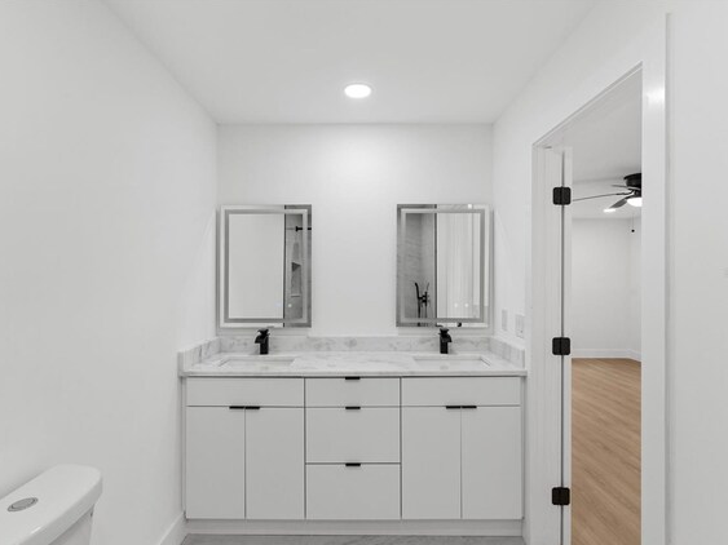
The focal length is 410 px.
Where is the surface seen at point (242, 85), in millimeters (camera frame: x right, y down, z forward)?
(-648, -992, 2156)

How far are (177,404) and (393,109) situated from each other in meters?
2.08

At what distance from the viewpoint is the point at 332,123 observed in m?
2.69

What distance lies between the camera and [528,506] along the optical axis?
7.06ft

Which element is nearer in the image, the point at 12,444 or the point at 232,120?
the point at 12,444

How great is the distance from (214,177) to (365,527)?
7.51 ft

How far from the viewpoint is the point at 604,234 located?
6.91 meters

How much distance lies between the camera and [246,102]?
236cm

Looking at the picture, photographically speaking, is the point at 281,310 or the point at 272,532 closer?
the point at 272,532

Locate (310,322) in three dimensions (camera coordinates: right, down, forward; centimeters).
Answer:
(-36, 33, 271)

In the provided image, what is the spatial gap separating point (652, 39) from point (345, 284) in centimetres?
196

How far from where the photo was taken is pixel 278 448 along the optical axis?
7.12 feet

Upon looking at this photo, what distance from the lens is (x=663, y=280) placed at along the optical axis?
1.16 meters

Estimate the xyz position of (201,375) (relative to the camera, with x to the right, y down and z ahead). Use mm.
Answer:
(-877, 552, 2176)

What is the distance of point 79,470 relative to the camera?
1.20m

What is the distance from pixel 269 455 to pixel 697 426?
6.06ft

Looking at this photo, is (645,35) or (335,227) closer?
(645,35)

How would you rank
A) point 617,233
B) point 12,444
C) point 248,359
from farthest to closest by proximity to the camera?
point 617,233
point 248,359
point 12,444

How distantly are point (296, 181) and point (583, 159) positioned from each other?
2.81 metres

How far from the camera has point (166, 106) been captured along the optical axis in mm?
1980

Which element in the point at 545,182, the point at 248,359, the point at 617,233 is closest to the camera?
the point at 545,182

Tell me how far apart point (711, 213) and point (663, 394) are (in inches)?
20.1

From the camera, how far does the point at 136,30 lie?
5.48ft
